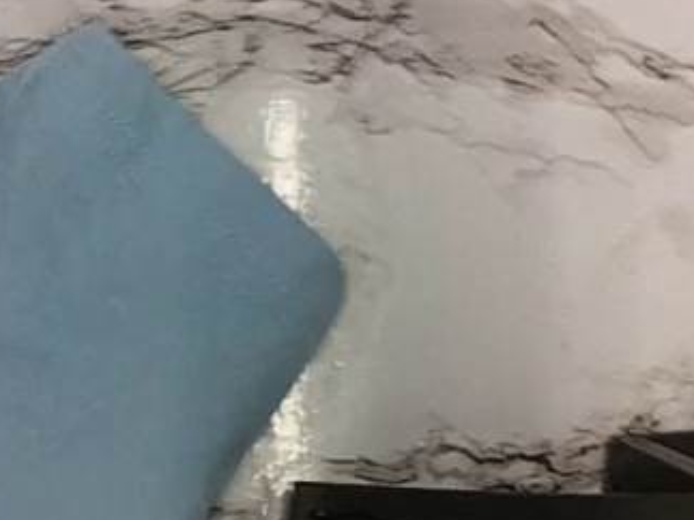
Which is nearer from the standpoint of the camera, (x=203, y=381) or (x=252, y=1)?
(x=203, y=381)

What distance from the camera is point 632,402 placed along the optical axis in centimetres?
17.3

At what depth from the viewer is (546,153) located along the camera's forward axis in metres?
0.186

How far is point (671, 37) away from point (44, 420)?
0.651ft

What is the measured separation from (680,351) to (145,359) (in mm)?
134

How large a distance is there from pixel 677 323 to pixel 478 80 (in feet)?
0.266

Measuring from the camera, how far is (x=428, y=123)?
0.188 metres

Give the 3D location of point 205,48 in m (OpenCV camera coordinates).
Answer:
(-0.038, -0.058, 0.194)

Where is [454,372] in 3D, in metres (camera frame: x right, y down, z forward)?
(0.026, 0.027, 0.175)

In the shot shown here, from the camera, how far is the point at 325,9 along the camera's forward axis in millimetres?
195

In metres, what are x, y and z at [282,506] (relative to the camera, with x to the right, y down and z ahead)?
(-0.015, 0.058, 0.169)

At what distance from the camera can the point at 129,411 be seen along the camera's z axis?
17.0 cm

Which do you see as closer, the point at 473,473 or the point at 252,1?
the point at 473,473

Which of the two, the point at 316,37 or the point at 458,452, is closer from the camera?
the point at 458,452

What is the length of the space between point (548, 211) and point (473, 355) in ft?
0.135

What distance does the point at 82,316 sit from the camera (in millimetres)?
176

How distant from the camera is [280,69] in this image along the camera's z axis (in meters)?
0.192

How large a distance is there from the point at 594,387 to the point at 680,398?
0.024 meters

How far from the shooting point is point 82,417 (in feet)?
0.557

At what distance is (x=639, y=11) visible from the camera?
194 millimetres

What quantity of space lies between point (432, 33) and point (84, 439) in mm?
138
